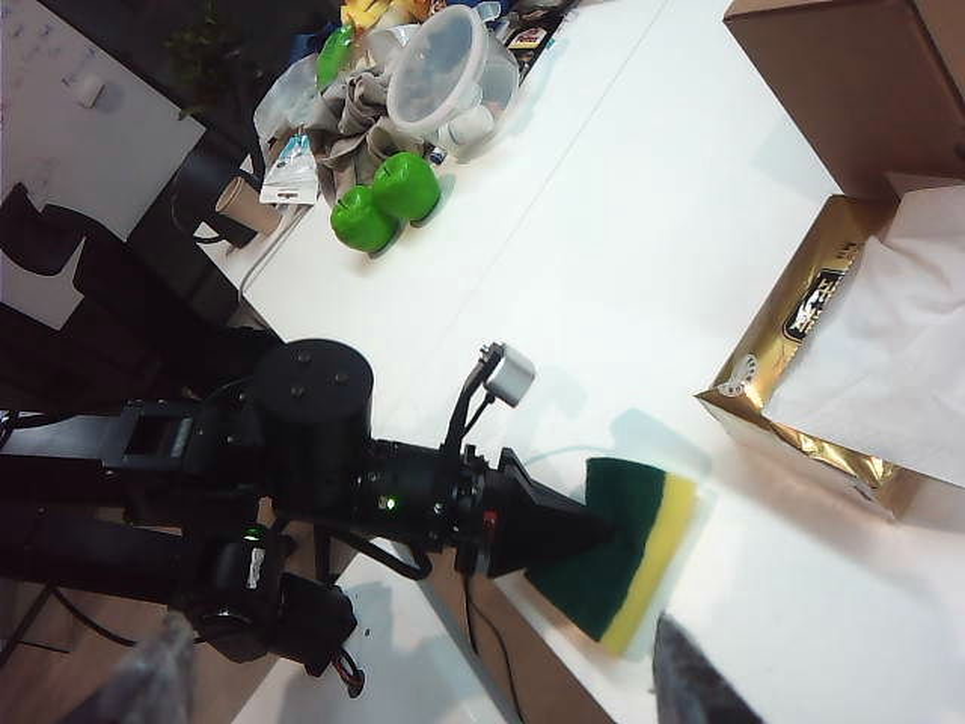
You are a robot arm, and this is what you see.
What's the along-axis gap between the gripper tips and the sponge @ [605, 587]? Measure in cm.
20.8 cm.
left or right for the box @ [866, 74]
Right.
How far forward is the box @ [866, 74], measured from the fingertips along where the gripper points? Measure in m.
0.242 m.
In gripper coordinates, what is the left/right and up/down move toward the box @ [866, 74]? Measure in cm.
15.7 cm to the right; 3.4 cm up.
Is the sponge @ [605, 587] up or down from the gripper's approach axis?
Down.
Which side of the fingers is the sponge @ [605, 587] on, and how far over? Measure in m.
0.070 m to the right.
